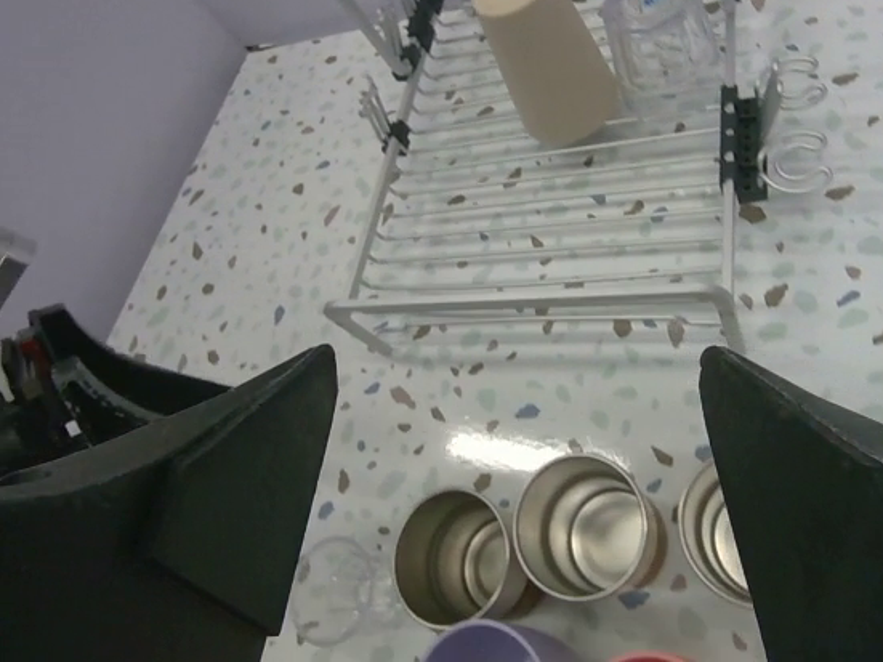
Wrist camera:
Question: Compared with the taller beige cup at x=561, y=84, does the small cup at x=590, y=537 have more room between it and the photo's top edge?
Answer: Yes

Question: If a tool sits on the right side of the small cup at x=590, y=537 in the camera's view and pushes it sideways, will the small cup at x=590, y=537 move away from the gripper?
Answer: No

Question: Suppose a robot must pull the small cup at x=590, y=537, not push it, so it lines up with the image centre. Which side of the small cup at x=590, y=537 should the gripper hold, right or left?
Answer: Left

